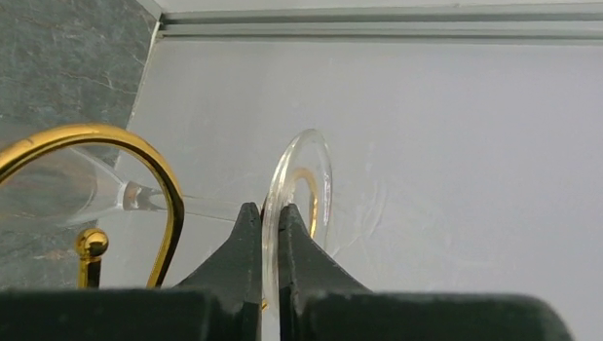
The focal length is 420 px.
Along the viewing direction, how far away is the point at (265, 143) (centimeters)? Answer in JSON.
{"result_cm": 51.1}
Between the point at (265, 143) and the point at (11, 71), what's the distance (centimeters)? Answer in JSON.
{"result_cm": 27.3}
Tell me the distance between the camera and the point at (480, 67). Give it in centimeters. Answer in JSON.
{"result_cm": 45.4}
